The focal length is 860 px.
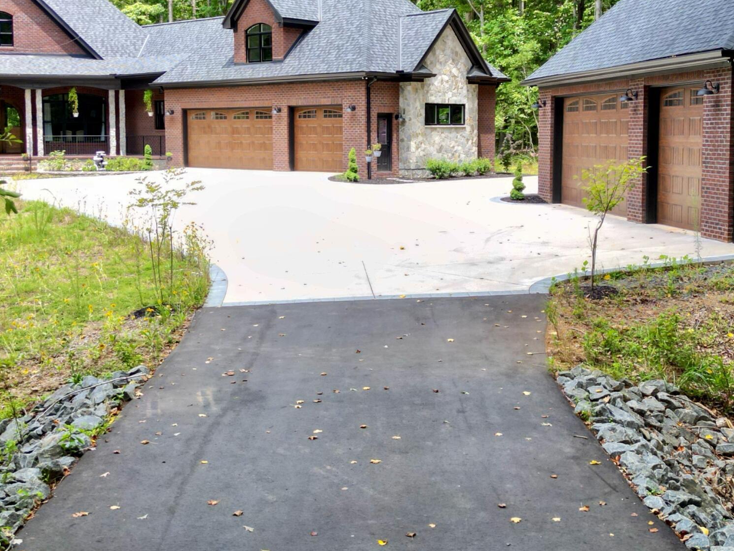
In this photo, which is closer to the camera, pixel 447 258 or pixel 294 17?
pixel 447 258

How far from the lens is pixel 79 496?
18.3 ft

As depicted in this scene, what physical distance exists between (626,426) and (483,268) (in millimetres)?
6364

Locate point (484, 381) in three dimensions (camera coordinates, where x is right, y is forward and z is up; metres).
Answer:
(1.03, 7.75, -0.93)

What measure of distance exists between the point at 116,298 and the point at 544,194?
13.8 meters

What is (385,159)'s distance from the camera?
29.0 meters

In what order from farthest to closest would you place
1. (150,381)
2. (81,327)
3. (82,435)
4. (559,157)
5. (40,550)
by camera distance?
(559,157) → (81,327) → (150,381) → (82,435) → (40,550)

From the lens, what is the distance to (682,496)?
17.8ft

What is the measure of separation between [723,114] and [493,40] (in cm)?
2147

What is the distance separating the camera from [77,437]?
6.43 metres

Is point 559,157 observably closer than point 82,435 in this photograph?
No

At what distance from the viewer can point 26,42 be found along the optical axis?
34.6 metres

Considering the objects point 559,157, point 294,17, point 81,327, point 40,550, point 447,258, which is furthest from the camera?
point 294,17

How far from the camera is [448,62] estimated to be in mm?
29621

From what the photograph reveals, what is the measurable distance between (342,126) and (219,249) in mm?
15235

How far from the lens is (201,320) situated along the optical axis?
9986 mm

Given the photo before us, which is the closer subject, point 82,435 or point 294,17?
point 82,435

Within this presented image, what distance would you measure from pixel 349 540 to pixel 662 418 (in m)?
3.00

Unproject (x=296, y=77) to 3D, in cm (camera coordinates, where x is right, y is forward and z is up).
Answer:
(-245, 2924, 686)

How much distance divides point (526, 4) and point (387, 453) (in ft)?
118

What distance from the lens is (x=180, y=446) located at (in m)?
6.40

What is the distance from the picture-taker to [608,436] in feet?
21.2

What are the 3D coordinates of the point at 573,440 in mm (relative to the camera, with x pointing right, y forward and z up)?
(1511, 6482, -1194)
